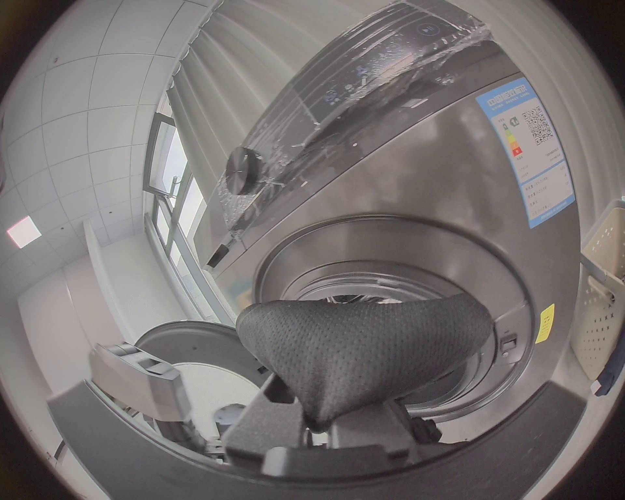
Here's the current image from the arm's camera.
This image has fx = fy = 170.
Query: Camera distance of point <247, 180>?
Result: 183 millimetres
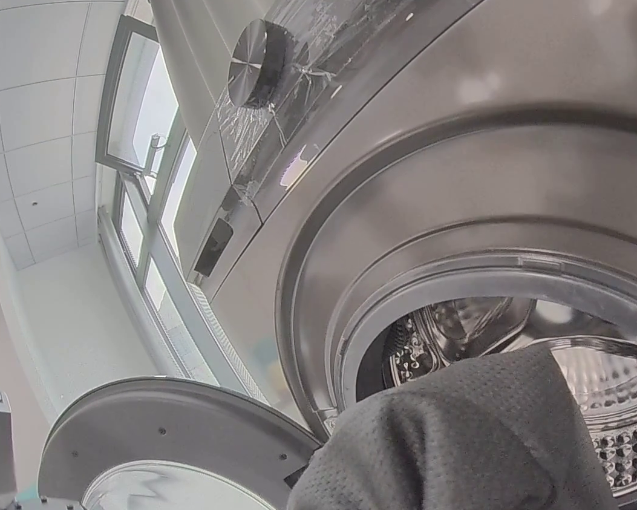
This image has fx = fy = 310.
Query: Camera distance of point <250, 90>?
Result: 202 millimetres
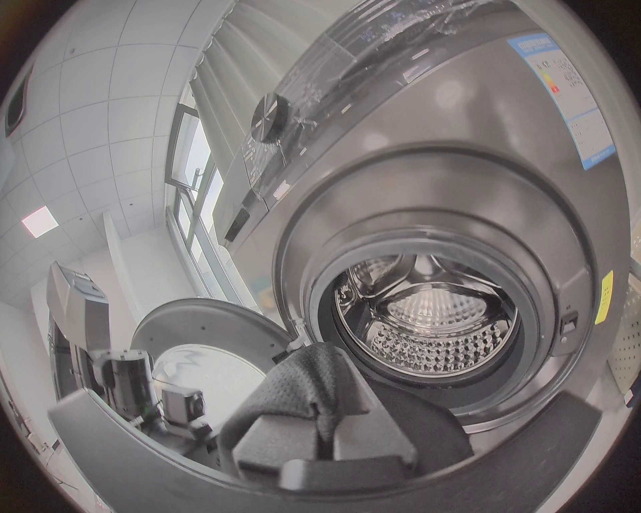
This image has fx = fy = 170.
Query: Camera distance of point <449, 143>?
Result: 97 millimetres
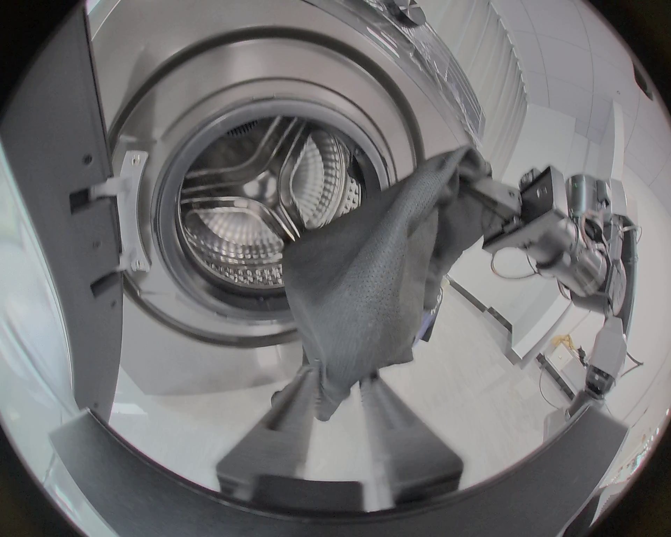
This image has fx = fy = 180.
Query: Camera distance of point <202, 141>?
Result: 122 millimetres
